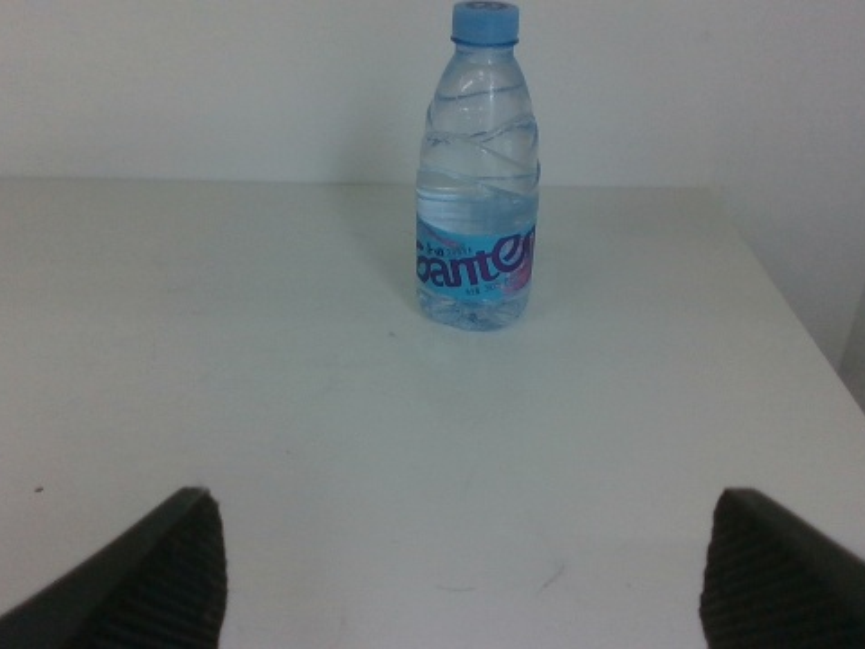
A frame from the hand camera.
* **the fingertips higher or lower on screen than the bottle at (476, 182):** lower
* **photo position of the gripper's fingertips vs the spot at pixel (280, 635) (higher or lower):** higher
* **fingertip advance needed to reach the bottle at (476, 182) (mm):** 310
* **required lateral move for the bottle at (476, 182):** right
